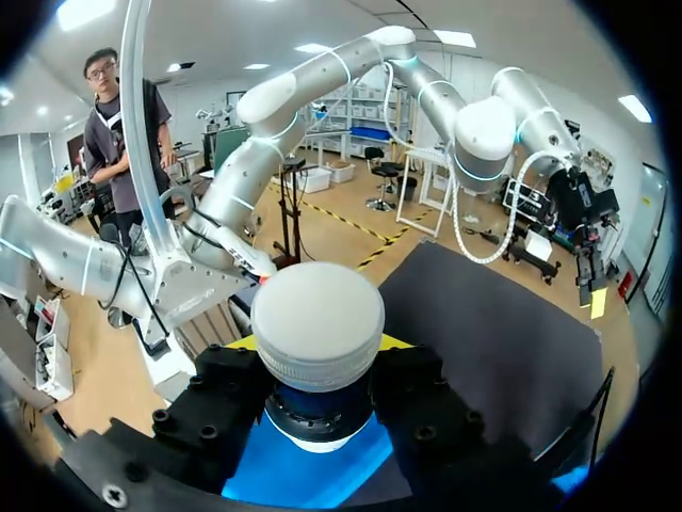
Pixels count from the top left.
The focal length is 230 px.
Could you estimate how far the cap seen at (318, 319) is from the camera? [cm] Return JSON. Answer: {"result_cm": 7}
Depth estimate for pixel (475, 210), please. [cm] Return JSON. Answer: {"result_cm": 255}
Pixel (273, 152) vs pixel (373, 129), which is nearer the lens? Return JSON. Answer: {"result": "pixel (273, 152)"}
